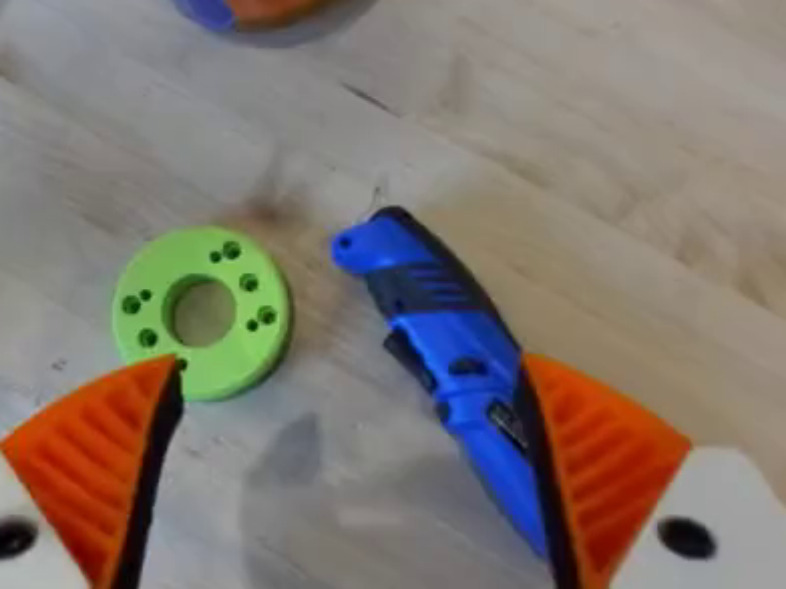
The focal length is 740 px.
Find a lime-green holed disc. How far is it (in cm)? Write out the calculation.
Position in the image: (195, 256)
Edges: (113, 313), (290, 313)
Size in pixels = 290 - 113 = 177 px
Actual size ~ 8.8 cm
Depth = focal length * actual size / size in pixels = 740 * 8.8 / 177 = 36.8 cm
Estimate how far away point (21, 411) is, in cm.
38.1
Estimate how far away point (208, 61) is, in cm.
40.9
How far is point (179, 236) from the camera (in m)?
0.37
